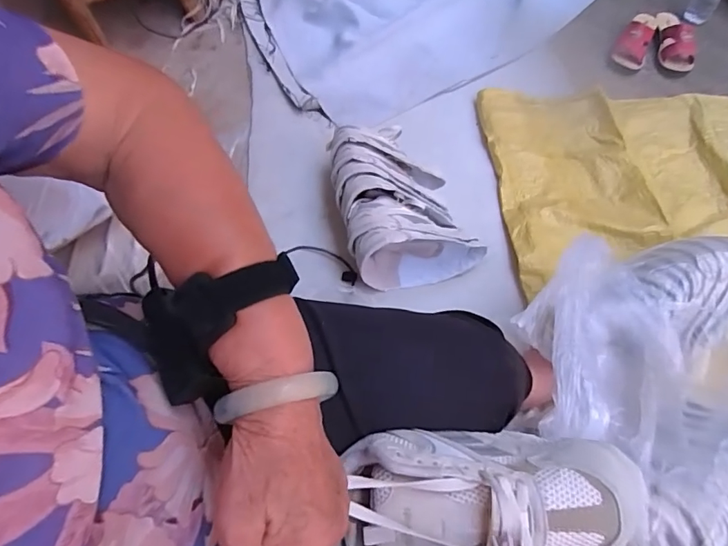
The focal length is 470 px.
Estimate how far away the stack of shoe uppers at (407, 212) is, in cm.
87.4
